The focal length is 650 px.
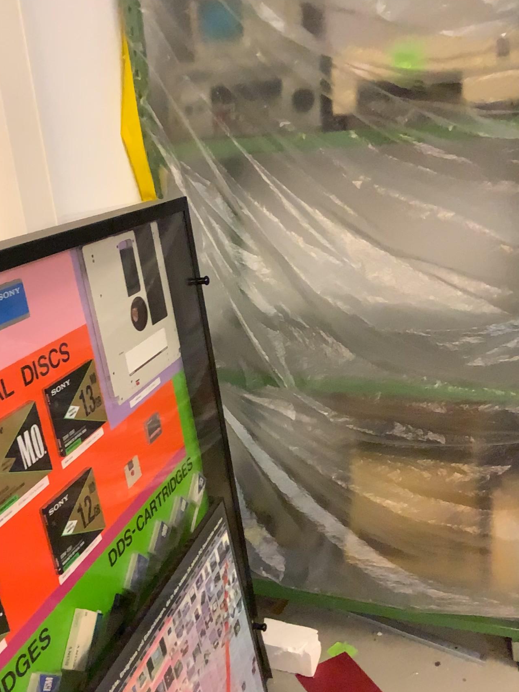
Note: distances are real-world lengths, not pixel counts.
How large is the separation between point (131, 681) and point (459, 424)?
1.00m

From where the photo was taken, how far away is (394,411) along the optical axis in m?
1.76

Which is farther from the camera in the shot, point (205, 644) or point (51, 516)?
point (205, 644)

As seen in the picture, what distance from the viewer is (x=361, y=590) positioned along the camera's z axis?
2035mm

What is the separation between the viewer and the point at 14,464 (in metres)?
1.08

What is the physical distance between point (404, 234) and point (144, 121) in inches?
29.3

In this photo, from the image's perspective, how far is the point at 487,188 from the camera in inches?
58.8

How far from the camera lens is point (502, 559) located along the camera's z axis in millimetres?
1725

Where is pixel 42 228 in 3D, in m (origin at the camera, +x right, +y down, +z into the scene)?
(-0.39, -0.21, 1.17)

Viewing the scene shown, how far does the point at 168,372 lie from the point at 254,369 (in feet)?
1.17

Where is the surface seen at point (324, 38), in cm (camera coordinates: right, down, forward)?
(15, -73, 155)

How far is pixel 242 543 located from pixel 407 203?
1.02 meters

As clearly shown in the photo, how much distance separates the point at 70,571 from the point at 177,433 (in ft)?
1.73

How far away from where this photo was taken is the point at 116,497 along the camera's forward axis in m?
1.39

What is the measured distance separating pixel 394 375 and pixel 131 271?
2.54 feet

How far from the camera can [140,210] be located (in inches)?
54.2

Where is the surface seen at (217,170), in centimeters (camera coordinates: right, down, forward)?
(-11, -46, 171)

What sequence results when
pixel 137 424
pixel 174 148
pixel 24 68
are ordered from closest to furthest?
pixel 24 68 < pixel 137 424 < pixel 174 148

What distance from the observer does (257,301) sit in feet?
5.99

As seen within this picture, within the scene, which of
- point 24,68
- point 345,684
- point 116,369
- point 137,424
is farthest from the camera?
point 345,684

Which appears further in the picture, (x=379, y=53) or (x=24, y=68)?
(x=379, y=53)

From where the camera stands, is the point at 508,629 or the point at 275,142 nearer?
the point at 275,142

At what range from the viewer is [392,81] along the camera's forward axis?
1.58m
